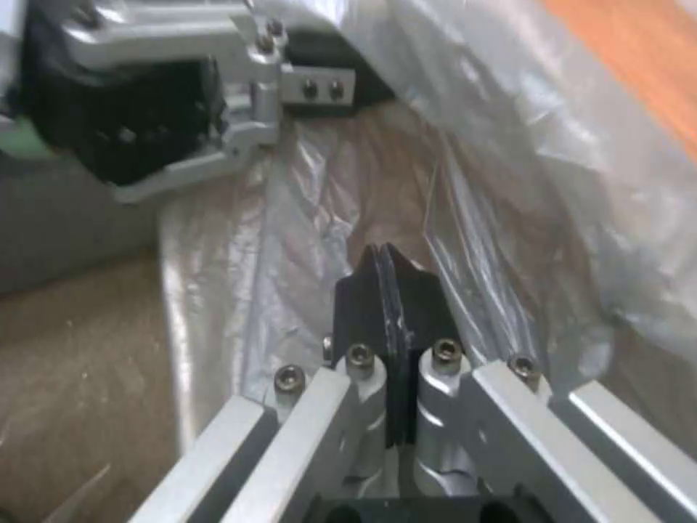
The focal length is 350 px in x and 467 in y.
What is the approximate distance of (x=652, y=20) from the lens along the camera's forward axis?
393mm

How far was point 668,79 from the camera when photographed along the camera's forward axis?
1.113 feet
